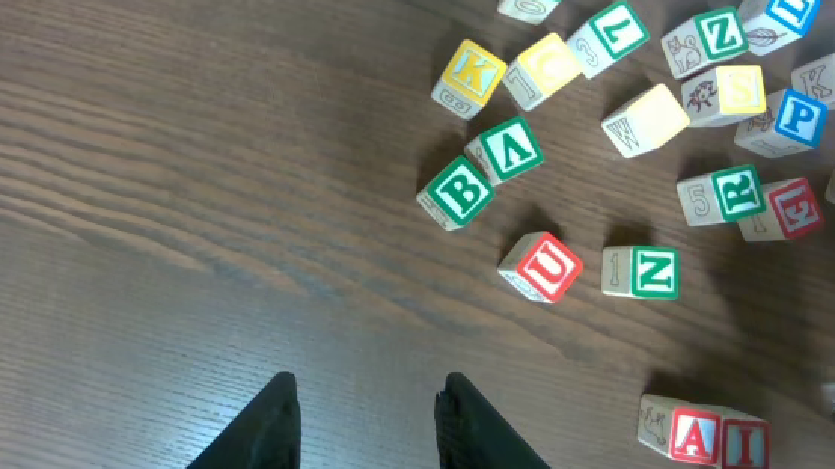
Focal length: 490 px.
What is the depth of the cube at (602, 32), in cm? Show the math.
Physical size ≈ 3.1 cm
Endpoints: (592, 17), (620, 59)
Size in the image = sqrt((620 - 592)^2 + (59 - 17)^2) = 50 px
Depth = focal length * physical size / size in the image = 490 * 3.1 / 50 = 30.4 cm
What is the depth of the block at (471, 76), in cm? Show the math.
Physical size ≈ 3.9 cm
Endpoints: (450, 111), (487, 52)
Size in the image = sqrt((487 - 450)^2 + (111 - 52)^2) = 70 px
Depth = focal length * physical size / size in the image = 490 * 3.9 / 70 = 27.3 cm
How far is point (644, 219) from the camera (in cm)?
31.5
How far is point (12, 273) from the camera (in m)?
0.280
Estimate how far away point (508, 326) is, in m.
0.302
